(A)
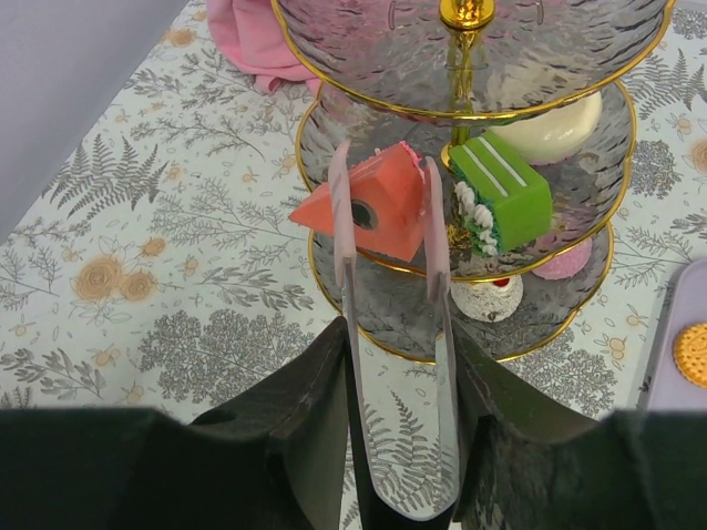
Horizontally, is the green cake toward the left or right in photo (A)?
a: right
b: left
a: right
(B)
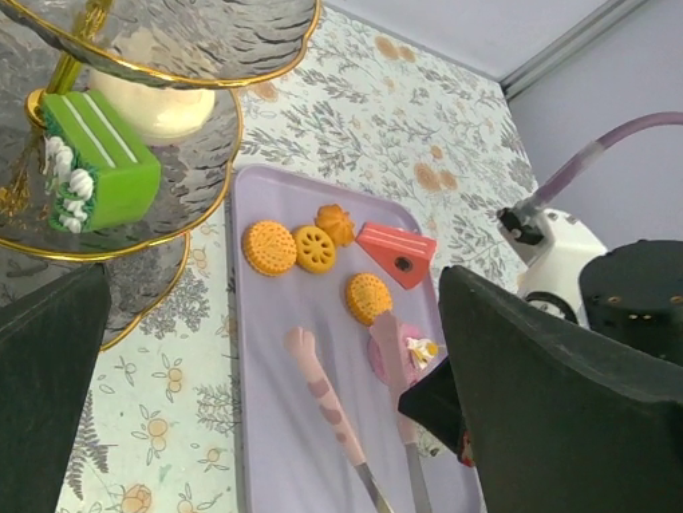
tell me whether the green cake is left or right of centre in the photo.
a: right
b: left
b: left
